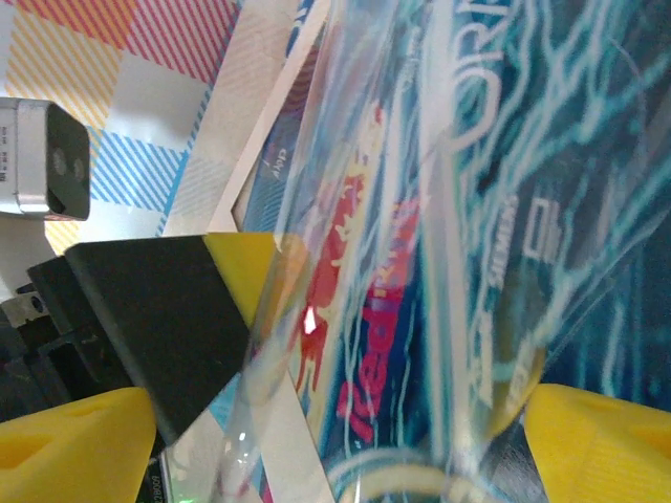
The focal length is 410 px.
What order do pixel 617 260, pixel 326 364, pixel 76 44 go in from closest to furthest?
1. pixel 617 260
2. pixel 326 364
3. pixel 76 44

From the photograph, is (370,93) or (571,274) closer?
(571,274)

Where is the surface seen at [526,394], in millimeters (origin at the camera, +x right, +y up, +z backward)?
(57, -41, -120)

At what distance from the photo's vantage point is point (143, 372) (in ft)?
0.34

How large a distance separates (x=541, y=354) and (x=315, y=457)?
0.393ft

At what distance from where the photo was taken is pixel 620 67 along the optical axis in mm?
114

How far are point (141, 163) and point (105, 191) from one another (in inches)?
2.13

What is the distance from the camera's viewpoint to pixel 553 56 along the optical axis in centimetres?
12.9

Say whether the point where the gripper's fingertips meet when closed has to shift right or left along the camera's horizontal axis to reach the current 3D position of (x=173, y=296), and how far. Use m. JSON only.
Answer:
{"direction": "left", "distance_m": 0.044}

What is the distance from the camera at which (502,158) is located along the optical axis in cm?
13.8

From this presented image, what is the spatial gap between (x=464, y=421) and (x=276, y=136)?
0.680 feet

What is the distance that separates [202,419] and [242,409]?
7.5cm

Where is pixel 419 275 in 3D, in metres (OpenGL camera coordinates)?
(0.034, -0.009, -0.159)

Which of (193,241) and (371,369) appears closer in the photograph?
(193,241)

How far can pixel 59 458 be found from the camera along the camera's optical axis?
6.4 centimetres

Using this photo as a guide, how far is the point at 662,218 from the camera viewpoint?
10.1 cm

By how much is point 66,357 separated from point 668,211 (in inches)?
6.21

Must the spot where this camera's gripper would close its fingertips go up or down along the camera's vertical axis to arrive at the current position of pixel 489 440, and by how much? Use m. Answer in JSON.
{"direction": "down", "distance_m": 0.023}

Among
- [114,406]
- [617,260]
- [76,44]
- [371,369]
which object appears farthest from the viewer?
[76,44]

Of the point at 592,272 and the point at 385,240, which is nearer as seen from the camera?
the point at 592,272

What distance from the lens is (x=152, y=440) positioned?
0.309 feet

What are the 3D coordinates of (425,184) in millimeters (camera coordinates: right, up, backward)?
(37, 27, -163)

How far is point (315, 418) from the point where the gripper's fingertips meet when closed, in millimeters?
112

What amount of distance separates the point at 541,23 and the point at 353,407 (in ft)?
0.52

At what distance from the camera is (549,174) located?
125 millimetres

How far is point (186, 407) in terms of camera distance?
0.358 ft

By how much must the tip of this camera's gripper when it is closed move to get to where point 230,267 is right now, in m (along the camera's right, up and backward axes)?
(-0.030, 0.031, -0.024)
